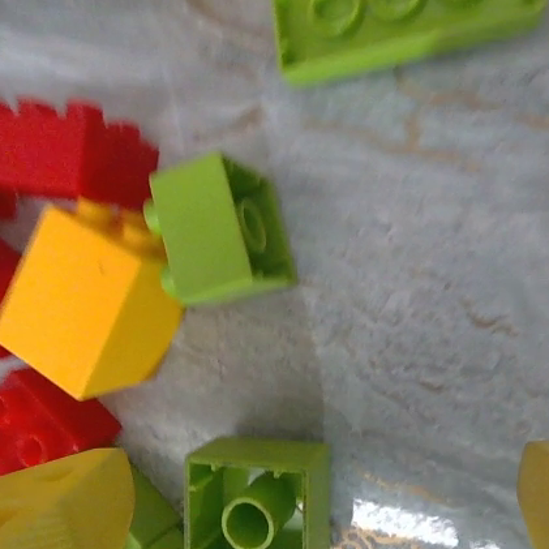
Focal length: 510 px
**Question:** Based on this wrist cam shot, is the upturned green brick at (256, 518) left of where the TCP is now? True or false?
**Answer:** True.

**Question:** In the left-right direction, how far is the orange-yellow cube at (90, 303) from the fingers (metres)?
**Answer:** Left 0.06 meters.

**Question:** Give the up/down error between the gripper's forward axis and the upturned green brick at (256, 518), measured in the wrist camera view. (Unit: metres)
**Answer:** Down 0.04 meters.

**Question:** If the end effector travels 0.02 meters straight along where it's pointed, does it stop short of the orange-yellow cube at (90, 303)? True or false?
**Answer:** True.

